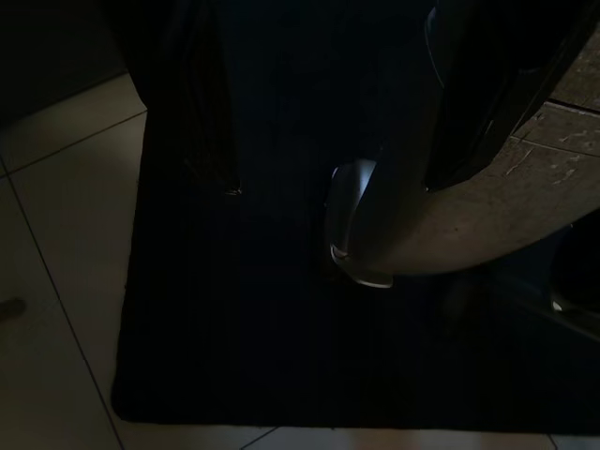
1. How far is the surface at [190, 98] away from the surface at [271, 283]? Tell me briefly.
It comes to 565 mm.
2. The surface at [79, 387] and the surface at [207, 20]: which one is nearer to the camera? Tell me briefly.
The surface at [207, 20] sits closer.
3. Between the surface at [285, 276] and the surface at [572, 45], which is at greater depth? Tell me briefly.
Looks like the surface at [285, 276].
4. Compared with the surface at [190, 98], is the surface at [271, 283] farther from the camera?
yes
5. Next, the distance between the surface at [79, 387] and the surface at [87, 345]. Tell me briefly.
They're about 64 mm apart.
